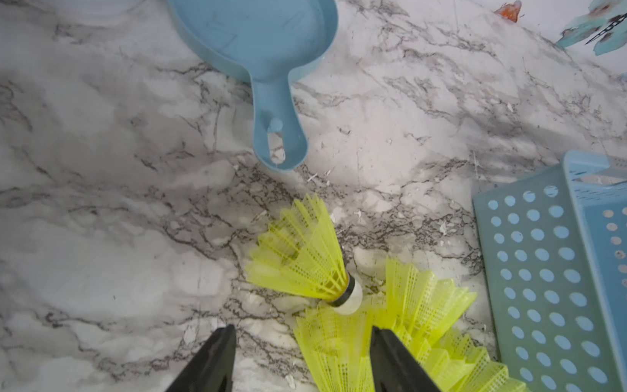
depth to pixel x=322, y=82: 24 centimetres
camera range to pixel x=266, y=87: 18 centimetres
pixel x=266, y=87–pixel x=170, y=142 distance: 8 centimetres
